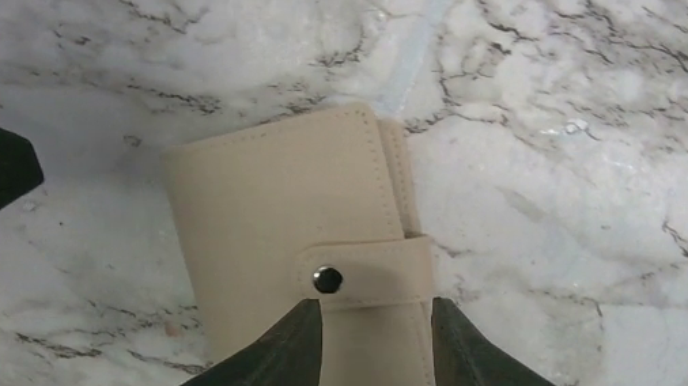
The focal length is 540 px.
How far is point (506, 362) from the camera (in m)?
0.096
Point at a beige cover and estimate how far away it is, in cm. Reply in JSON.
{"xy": [276, 201], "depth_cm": 16.9}
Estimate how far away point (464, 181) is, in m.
0.189
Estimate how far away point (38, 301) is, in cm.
19.1
